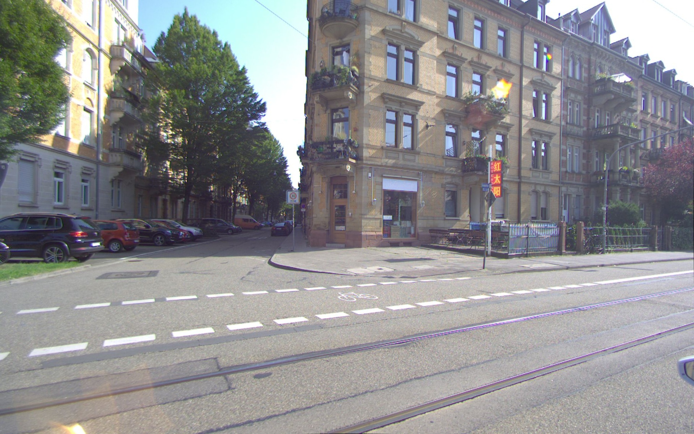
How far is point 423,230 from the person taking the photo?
68.8 ft

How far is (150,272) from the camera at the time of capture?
9.92 metres

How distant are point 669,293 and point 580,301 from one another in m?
2.76

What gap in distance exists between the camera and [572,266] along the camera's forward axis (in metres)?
13.5

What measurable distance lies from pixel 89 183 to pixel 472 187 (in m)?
26.1

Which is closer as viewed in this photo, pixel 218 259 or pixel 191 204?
pixel 218 259

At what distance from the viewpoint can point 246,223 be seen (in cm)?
6305

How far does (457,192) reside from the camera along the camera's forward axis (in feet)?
74.6

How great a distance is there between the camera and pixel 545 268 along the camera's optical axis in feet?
41.3

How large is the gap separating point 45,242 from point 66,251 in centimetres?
86

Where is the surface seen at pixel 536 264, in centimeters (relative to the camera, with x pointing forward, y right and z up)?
(1305, 687, -156)

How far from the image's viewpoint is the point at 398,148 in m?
20.0

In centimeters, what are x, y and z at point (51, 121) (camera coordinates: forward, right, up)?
(1113, -932, 296)

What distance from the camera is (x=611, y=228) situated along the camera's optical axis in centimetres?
2152

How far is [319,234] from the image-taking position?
780 inches

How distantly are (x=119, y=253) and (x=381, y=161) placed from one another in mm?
13033

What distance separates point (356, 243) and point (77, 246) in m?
11.7

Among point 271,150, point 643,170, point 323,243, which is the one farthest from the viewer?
point 271,150

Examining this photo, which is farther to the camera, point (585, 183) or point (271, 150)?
point (271, 150)

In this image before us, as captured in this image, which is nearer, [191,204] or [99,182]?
[99,182]

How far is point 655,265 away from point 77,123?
103ft

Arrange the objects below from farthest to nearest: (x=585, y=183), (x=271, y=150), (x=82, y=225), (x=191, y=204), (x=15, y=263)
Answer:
(x=271, y=150), (x=191, y=204), (x=585, y=183), (x=82, y=225), (x=15, y=263)

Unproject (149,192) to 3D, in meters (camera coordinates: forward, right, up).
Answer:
(33.72, -18.92, 2.49)
